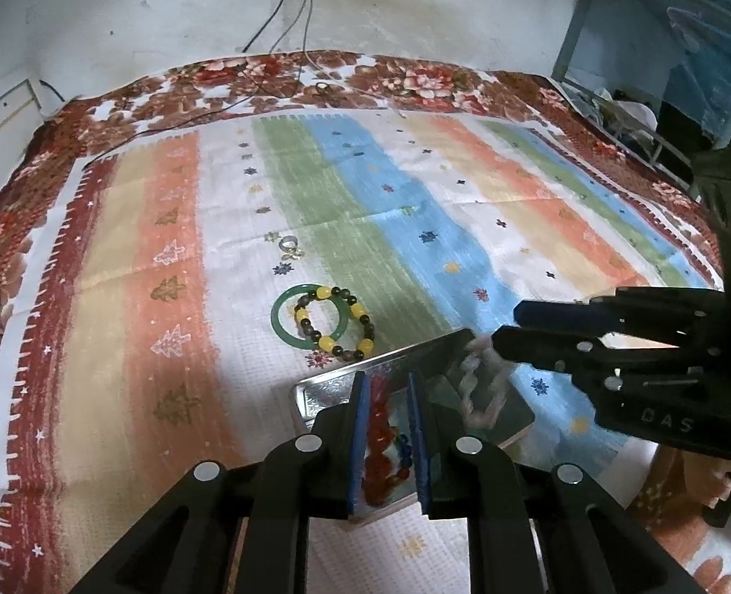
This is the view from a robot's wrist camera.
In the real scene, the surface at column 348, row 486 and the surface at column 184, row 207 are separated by 45.7 cm, point to point.
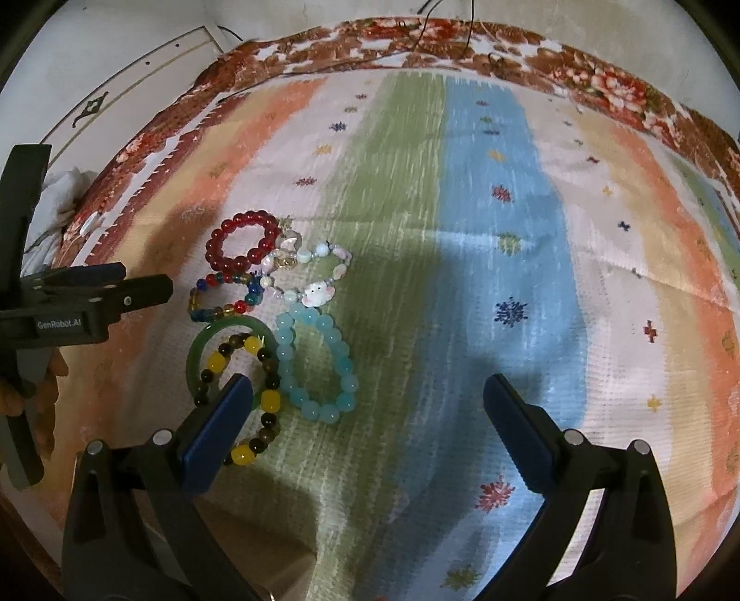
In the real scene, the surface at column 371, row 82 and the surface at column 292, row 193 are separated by 31.5 cm, point to point.
